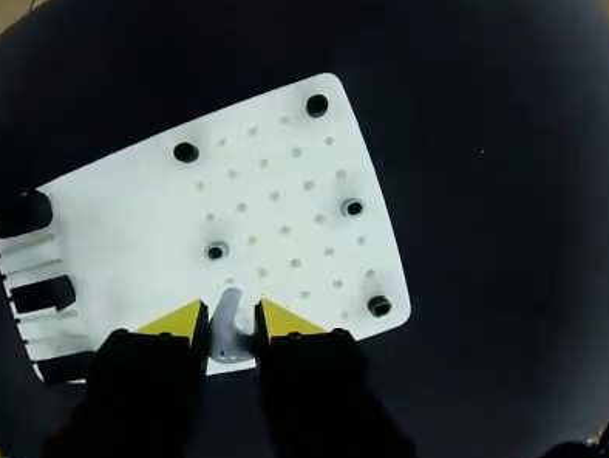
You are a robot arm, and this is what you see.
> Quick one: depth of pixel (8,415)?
It's roughly 8.1 inches from the lens.
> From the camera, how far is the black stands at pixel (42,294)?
Maybe 6.6 inches.
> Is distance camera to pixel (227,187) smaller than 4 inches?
Nope
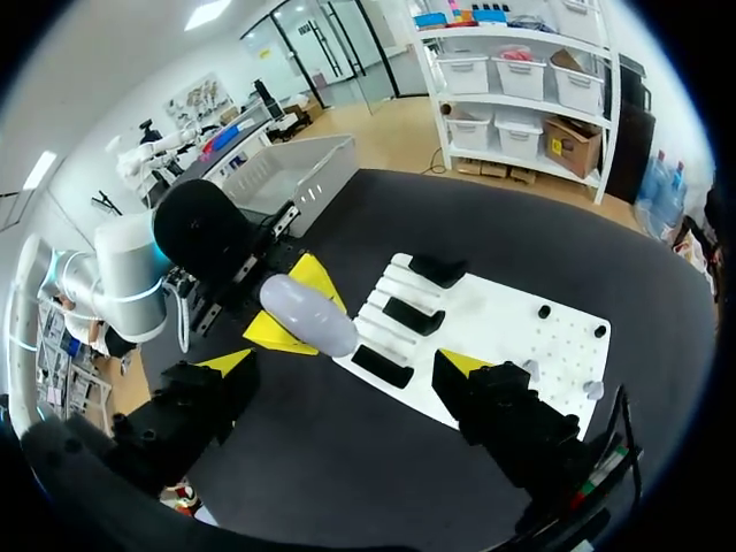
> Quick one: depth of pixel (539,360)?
It's roughly 6.8 inches from the lens.
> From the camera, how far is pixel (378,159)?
Maybe 77.1 inches.
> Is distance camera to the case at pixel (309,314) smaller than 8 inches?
Yep
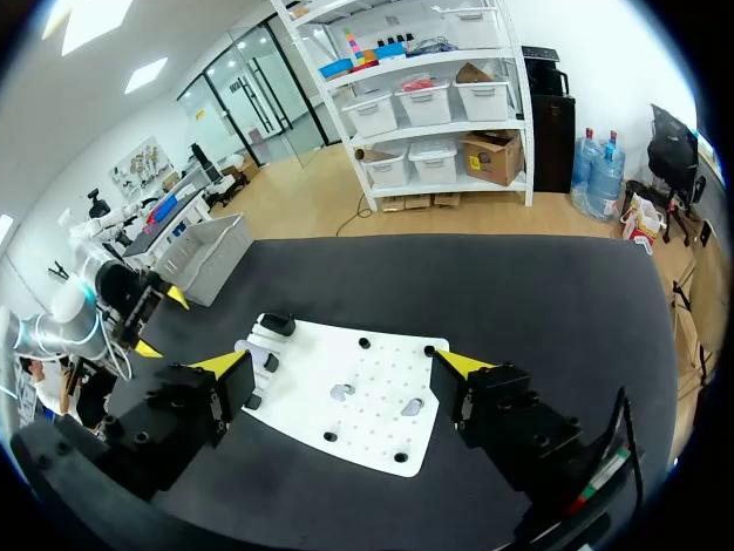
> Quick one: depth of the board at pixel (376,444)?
It's roughly 8.4 inches from the lens.
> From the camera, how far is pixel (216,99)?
Maybe 117.1 inches.
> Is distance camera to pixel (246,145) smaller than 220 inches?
Yep
